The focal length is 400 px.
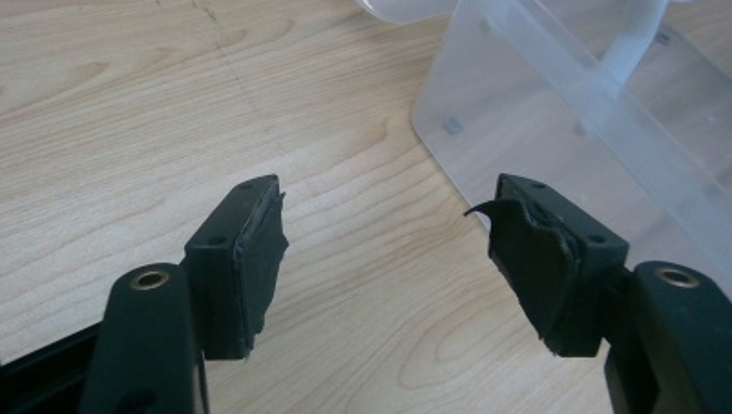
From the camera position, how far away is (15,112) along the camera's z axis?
7.61 inches

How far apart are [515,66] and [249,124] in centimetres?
14.0

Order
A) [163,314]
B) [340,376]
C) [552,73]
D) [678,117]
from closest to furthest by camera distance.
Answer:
[163,314] < [552,73] < [340,376] < [678,117]

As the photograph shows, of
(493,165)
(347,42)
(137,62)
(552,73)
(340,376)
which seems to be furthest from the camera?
(347,42)

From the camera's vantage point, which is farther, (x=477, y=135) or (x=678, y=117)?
(x=678, y=117)

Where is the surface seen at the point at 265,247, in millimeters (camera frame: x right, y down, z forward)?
(-23, 9, 92)

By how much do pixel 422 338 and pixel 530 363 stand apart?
2.20 inches

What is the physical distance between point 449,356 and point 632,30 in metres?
0.149

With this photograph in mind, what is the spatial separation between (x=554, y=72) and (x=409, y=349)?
131mm

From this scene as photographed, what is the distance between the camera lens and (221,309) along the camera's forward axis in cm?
7.7

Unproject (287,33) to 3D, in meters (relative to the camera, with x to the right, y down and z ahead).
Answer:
(-0.052, -0.114, 0.259)

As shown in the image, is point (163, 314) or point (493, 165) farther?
point (493, 165)

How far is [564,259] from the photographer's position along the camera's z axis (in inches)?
3.08

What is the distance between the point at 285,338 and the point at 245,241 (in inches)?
4.28

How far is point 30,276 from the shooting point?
162 mm

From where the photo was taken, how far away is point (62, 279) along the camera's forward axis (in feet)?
0.538

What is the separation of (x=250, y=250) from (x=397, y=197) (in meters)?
0.145

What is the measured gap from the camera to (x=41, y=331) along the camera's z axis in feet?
0.506

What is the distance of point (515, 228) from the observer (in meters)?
0.098

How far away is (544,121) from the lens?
0.538 feet

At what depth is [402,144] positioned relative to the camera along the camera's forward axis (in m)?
0.237

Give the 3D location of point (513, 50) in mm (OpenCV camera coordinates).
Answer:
(61, -64, 163)

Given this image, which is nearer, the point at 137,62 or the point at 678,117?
the point at 137,62
